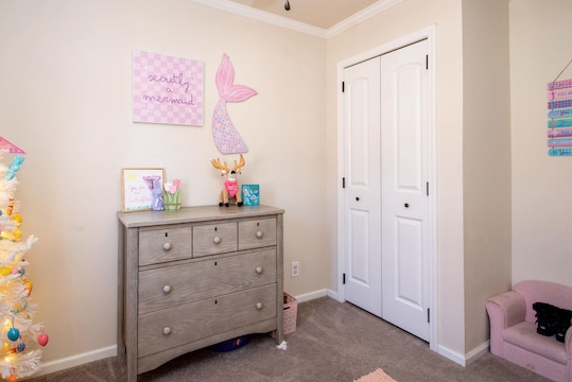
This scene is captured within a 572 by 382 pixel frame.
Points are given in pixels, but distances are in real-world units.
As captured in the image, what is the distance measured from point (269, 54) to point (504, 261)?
244cm

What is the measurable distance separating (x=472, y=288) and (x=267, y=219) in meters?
1.41

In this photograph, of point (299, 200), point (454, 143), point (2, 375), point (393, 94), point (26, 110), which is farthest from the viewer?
point (299, 200)

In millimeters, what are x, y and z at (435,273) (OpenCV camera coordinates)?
(1021, 564, 2226)

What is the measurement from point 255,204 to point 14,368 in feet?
5.39

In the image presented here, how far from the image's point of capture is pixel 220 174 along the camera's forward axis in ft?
7.94

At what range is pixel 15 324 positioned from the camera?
141 cm

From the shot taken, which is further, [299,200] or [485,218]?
[299,200]

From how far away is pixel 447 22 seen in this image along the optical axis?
2.09m

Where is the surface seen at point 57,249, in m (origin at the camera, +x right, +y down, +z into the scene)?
(-1.41, 0.36, 1.85)

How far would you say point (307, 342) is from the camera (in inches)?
89.9

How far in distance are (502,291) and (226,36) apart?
282 cm

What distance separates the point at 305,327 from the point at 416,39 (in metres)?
2.30

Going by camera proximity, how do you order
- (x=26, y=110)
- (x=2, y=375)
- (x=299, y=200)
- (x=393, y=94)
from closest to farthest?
(x=2, y=375)
(x=26, y=110)
(x=393, y=94)
(x=299, y=200)

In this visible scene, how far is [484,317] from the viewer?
2.23m

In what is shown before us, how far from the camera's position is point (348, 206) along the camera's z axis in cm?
290

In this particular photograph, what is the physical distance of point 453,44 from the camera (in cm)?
206

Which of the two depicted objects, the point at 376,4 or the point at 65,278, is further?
the point at 376,4

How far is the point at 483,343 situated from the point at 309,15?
2817 millimetres

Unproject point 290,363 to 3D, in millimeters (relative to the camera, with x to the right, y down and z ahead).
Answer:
(20, 1105, 2031)

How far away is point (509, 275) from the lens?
2.45 m

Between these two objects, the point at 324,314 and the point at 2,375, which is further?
the point at 324,314

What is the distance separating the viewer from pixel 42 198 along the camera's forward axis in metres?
1.80
